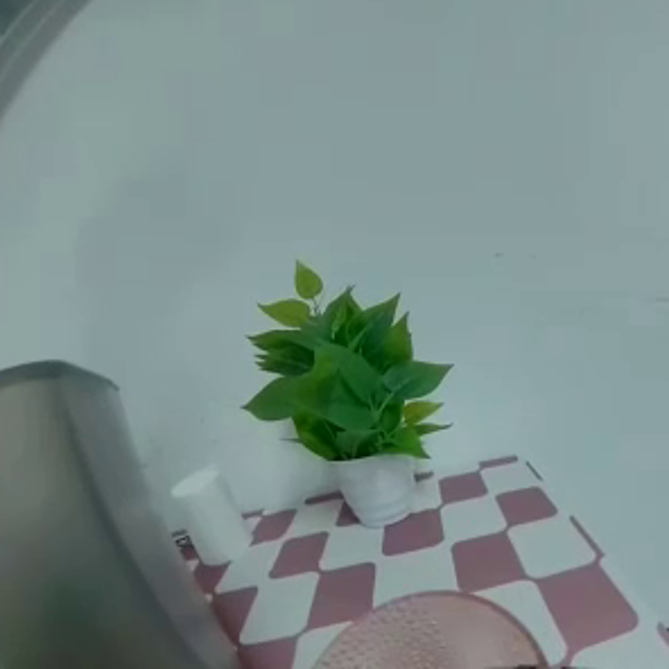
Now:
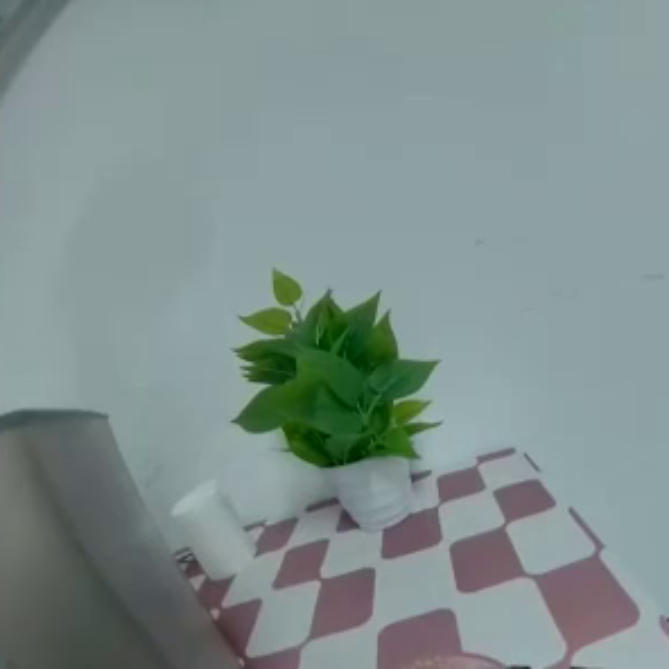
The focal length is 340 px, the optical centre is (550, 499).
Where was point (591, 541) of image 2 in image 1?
[591, 549]
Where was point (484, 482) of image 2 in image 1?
[486, 487]
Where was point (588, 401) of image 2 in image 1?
[591, 414]
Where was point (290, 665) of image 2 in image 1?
[285, 654]
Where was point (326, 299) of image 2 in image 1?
[346, 296]
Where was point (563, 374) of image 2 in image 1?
[569, 386]
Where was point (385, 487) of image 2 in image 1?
[390, 484]
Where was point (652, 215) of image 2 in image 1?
[664, 239]
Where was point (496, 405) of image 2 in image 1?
[501, 413]
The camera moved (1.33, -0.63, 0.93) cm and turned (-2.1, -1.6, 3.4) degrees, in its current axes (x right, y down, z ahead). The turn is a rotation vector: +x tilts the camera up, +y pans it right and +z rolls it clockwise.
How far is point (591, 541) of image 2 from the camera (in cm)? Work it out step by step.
Same point in image 1: (591, 549)
Lens distortion: small
With the camera's turn undone = (591, 549) rotated by (2.1, 1.6, -3.4) degrees = (603, 534)
Disparity in x = 603 − 591 = 12 px
Pixels from centre = 603 − 550 = 53 px
Depth = (focal length × move right − pixels from centre × move ahead) ÷ disparity = (340 × 1.33 − 53 × 0.93) ÷ 12 = (452.2 − 49.29) ÷ 12 = 402.91 ÷ 12 = 33.6 cm
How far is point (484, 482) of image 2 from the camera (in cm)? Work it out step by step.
Same point in image 1: (486, 487)
Lens distortion: small
With the camera's turn undone = (486, 487) rotated by (2.1, 1.6, -3.4) degrees = (495, 478)
Disparity in x = 495 − 484 = 11 px
Pixels from centre = 495 − 550 = -55 px
Depth = (focal length × move right − pixels from centre × move ahead) ÷ disparity = (340 × 1.33 − (-55) × 0.93) ÷ 11 = (452.2 − (-51.15)) ÷ 11 = 503.35 ÷ 11 = 45.8 cm
